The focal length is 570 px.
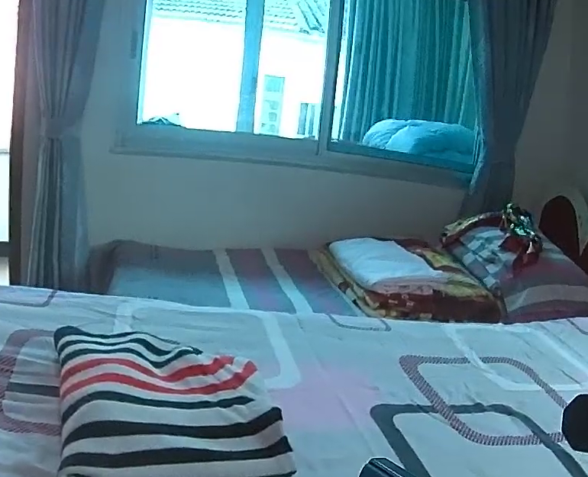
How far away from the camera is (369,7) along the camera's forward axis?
238.6cm

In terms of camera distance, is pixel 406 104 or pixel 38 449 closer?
pixel 38 449

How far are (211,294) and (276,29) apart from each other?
3.941 ft

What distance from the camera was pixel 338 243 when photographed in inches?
84.24

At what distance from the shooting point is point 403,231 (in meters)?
2.515

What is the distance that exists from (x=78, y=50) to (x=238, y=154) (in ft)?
2.464

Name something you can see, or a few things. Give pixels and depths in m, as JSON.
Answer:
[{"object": "striped sweater", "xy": [169, 417], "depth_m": 0.501}, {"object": "bed", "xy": [441, 409], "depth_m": 0.722}]

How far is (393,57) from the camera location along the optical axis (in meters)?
2.504

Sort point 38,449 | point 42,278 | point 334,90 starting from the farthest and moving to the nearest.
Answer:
point 334,90, point 42,278, point 38,449

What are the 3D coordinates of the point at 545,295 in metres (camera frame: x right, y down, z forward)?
(0.900, 0.169, 1.877)

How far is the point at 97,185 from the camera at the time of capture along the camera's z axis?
6.954 feet

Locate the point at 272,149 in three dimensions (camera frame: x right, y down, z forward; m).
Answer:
(-0.081, -0.364, 2.312)

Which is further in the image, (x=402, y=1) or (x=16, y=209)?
(x=402, y=1)

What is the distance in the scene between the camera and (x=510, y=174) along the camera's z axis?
2492mm

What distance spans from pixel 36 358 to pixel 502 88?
7.453ft

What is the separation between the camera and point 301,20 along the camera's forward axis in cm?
231.5

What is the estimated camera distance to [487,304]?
186.4cm

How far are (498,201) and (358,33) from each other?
37.85 inches
